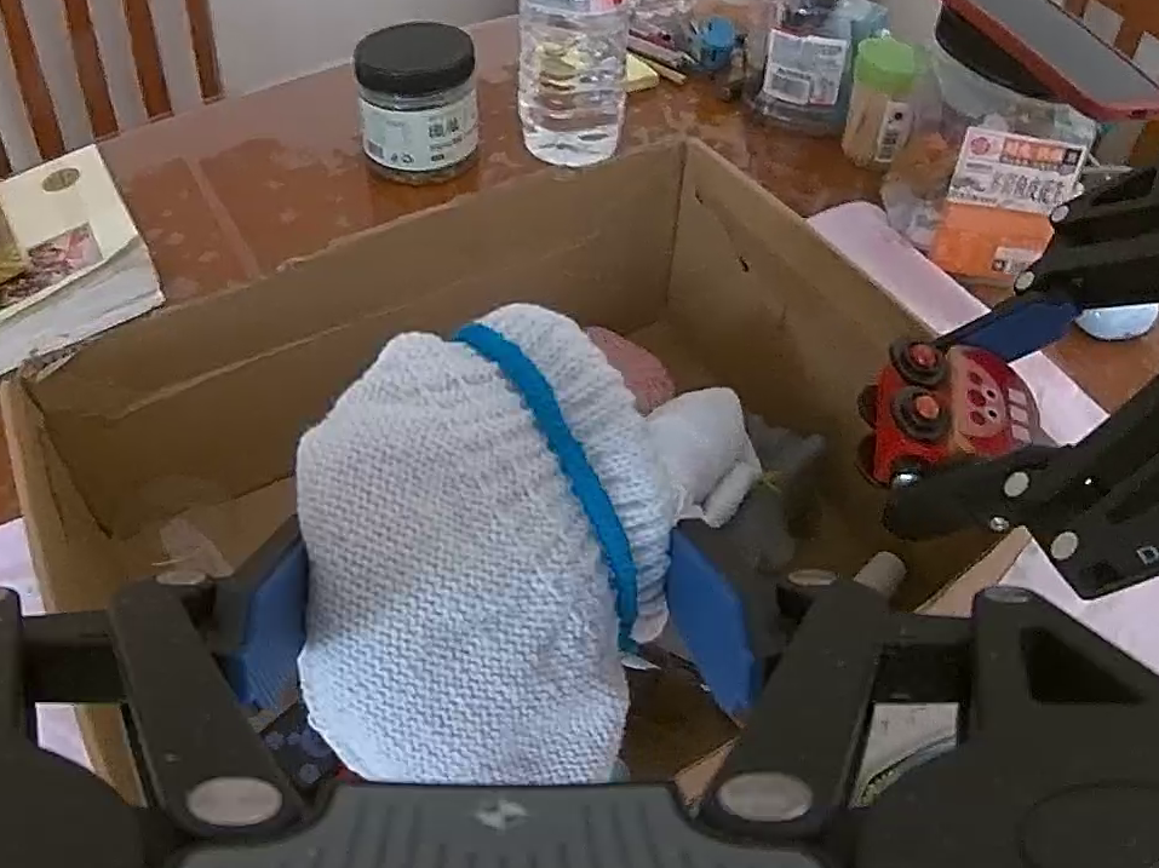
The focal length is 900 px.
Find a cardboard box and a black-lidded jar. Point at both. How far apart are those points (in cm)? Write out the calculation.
Cardboard box: pixel (162, 438), depth ≈ 33.3 cm
Black-lidded jar: pixel (419, 67), depth ≈ 49.0 cm
Difference in the image plane ≈ 20.7 cm
Depth difference = 49.0 - 33.3 = 15.7 cm
Distance = √(difference in the image plane² + depth difference²) = √(20.7² + 15.7²) = 26.0 cm
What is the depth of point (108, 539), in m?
0.341
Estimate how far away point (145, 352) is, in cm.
30.8
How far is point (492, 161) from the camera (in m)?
0.556
